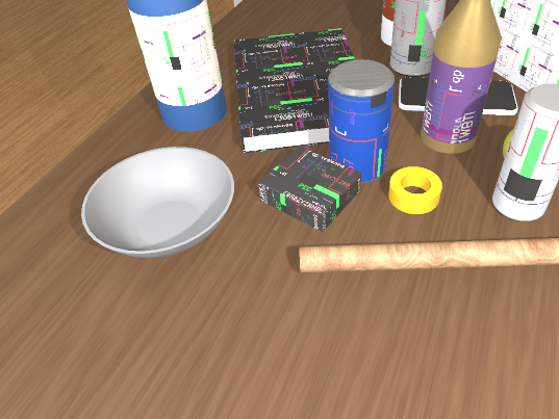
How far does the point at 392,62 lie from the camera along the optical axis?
27.57 inches

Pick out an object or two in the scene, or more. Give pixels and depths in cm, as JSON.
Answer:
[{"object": "box", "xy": [310, 187], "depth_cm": 51.2}, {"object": "bowl", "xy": [158, 202], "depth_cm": 55.2}, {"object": "can", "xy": [360, 115], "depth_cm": 48.2}, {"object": "bottle", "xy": [462, 69], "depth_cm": 49.6}]

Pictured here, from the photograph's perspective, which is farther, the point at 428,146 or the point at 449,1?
the point at 449,1

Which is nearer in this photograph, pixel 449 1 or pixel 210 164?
pixel 210 164

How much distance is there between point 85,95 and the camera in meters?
2.490

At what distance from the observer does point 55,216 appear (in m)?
0.555

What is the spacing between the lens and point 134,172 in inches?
21.65

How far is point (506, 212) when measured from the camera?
19.39 inches

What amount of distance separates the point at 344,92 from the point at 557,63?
0.310 m

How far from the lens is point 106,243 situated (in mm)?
471

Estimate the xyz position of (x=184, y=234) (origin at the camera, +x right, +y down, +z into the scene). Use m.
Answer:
(-0.098, 0.026, 0.515)

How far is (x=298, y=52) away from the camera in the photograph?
0.720 metres

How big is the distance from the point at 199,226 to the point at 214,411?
0.643ft

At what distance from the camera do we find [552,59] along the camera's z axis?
1.944ft

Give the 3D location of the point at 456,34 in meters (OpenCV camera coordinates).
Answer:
(0.177, -0.175, 0.482)

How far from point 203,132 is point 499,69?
422mm

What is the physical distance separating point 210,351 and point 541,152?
339 millimetres

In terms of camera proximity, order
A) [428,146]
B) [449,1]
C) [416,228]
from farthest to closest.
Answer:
[449,1], [428,146], [416,228]
